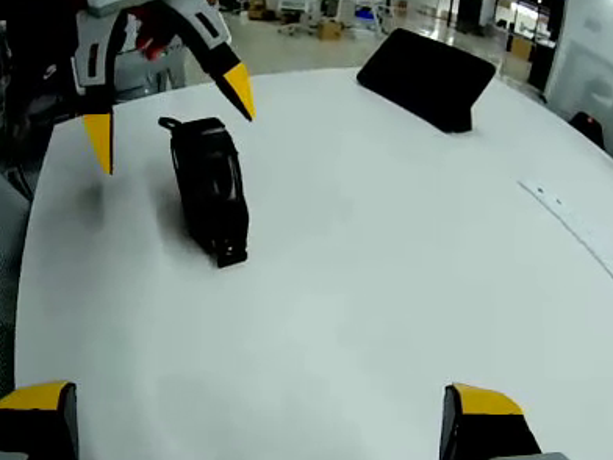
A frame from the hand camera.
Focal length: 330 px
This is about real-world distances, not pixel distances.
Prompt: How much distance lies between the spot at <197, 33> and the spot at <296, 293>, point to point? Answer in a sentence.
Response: A string stretched from the spot at <197, 33> to the spot at <296, 293> would measure 205 mm.

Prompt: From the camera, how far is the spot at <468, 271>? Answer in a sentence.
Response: The camera is separated from the spot at <468, 271> by 258 mm.

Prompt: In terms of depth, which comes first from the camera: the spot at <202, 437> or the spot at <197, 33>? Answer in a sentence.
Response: Of the spot at <202, 437> and the spot at <197, 33>, the one in front from the camera's view is the spot at <202, 437>.

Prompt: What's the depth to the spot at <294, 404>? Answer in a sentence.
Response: The camera sees the spot at <294, 404> at a depth of 175 mm.

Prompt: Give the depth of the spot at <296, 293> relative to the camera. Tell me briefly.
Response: The spot at <296, 293> is at a depth of 231 mm.

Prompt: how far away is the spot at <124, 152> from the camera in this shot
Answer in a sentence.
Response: Looking through the camera, the spot at <124, 152> is about 347 mm away.

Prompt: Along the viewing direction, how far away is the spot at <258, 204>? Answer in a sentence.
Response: From where the picture was taken, the spot at <258, 204> is about 293 mm away.

